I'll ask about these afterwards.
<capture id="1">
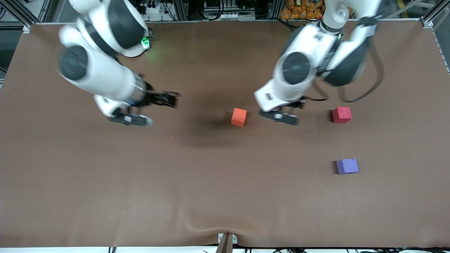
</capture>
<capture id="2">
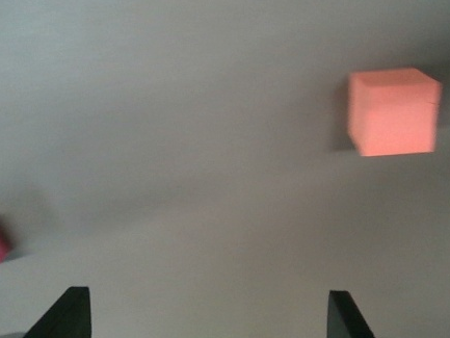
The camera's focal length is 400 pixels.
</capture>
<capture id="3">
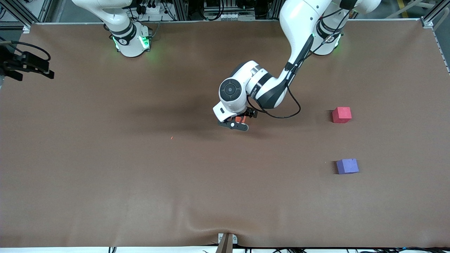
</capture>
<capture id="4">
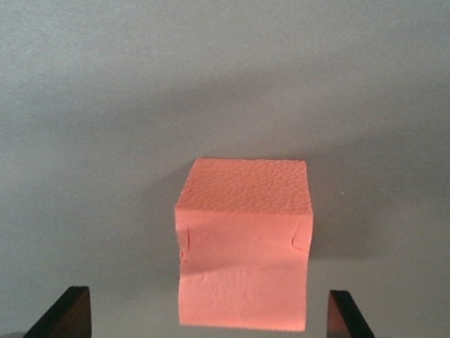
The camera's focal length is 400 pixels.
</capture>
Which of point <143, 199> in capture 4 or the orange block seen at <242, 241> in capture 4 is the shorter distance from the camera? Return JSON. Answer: {"estimate": "orange block seen at <242, 241> in capture 4"}
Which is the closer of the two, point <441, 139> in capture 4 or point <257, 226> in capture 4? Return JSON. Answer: {"estimate": "point <257, 226> in capture 4"}
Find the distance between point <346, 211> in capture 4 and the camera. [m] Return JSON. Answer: {"estimate_m": 0.217}
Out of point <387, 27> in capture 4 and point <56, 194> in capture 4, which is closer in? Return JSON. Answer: {"estimate": "point <387, 27> in capture 4"}
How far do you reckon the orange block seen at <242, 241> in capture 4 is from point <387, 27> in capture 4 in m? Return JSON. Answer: {"estimate_m": 0.117}
